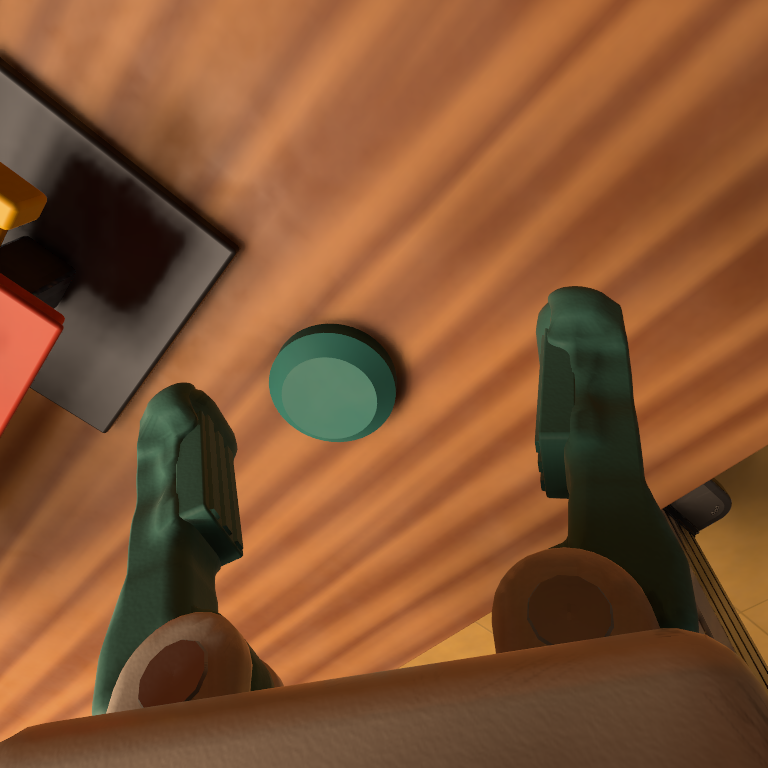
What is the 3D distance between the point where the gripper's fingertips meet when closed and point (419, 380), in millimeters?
134

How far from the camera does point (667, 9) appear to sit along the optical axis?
0.176 metres

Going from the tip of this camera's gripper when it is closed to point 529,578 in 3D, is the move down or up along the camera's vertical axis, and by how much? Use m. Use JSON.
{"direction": "down", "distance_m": 0.026}

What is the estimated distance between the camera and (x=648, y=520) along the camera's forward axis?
0.227ft

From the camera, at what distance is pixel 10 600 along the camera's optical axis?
0.369 meters

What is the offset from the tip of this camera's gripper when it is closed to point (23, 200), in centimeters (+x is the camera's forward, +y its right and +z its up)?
(3.3, -10.3, 5.1)

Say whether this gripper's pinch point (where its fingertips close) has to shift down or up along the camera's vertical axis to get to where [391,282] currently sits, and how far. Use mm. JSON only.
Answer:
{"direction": "up", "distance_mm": 42}

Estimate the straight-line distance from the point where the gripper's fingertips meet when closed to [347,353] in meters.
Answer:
0.112

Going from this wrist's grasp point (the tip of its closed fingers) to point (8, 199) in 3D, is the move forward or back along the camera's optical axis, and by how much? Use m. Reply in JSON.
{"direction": "forward", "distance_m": 0.029}

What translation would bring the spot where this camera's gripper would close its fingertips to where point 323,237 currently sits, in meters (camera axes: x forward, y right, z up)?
(0.101, -0.023, 0.059)

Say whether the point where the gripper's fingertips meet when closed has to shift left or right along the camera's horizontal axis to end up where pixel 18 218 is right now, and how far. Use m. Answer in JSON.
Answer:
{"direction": "left", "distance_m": 0.105}

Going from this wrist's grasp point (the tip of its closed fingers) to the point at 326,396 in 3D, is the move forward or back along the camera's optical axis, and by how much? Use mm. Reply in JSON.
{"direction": "forward", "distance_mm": 120}

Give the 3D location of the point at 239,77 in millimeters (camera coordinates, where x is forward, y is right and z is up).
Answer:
(196, -53, 113)

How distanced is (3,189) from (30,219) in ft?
0.039

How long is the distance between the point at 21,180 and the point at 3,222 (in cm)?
1.6

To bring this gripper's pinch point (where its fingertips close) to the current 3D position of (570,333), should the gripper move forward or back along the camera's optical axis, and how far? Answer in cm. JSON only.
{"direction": "back", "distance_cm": 2.4}

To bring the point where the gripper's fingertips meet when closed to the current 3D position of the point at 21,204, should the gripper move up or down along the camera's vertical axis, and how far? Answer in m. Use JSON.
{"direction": "up", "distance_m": 0.050}

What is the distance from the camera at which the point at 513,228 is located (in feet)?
0.709

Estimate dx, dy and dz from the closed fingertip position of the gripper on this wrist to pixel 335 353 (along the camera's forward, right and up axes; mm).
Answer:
(110, -19, 11)

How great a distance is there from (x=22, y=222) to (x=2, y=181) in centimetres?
1.2
